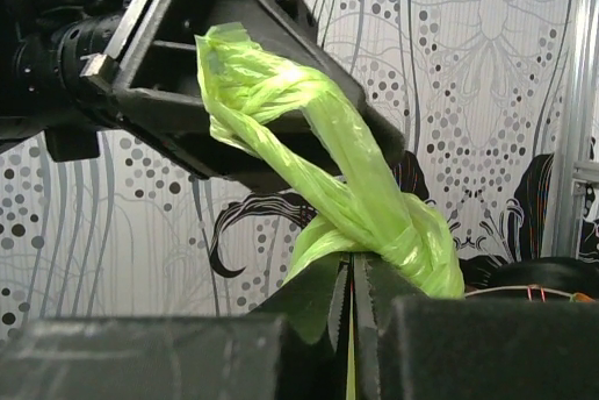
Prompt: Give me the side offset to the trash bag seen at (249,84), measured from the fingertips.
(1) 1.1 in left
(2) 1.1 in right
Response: (1) 1.1 in left

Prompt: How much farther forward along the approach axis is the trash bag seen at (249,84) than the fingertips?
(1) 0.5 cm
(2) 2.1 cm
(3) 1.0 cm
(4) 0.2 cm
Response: (2) 2.1 cm

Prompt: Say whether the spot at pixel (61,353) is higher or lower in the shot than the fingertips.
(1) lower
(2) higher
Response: (1) lower

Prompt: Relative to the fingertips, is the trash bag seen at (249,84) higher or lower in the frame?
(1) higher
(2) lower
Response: (1) higher

